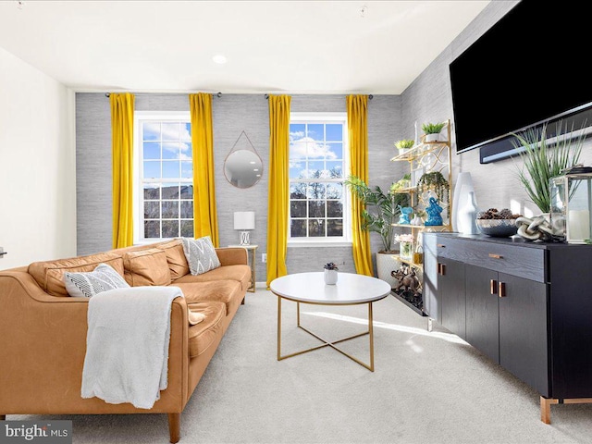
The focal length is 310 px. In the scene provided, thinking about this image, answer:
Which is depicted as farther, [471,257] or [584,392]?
[471,257]

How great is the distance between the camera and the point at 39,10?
269cm

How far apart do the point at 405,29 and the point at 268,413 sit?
131 inches

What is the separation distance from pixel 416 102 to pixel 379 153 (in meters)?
0.82

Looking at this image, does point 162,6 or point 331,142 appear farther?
point 331,142

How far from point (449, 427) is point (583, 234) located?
110 cm

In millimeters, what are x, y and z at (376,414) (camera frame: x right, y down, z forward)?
(389, 927, 1511)

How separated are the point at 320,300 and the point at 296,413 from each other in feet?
2.02

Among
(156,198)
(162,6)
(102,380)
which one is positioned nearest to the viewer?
(102,380)

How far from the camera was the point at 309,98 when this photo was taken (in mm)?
4488

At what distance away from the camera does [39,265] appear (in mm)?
1448

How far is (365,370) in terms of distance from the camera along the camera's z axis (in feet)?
6.38

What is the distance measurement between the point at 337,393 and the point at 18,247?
3.75m

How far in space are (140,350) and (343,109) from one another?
4.11m

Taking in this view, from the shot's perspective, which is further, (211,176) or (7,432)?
(211,176)

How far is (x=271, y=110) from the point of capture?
437 cm

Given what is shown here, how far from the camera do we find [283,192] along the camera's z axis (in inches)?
172

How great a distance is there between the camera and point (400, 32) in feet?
9.97

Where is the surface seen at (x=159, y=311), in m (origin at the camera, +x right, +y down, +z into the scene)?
(-0.56, 0.37, 1.29)

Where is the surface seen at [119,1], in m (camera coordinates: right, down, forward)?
(-1.45, -1.81, 2.58)

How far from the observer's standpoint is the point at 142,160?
4.62 m

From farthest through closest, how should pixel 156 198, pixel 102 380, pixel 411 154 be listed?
pixel 156 198, pixel 411 154, pixel 102 380

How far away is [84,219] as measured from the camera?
14.3ft
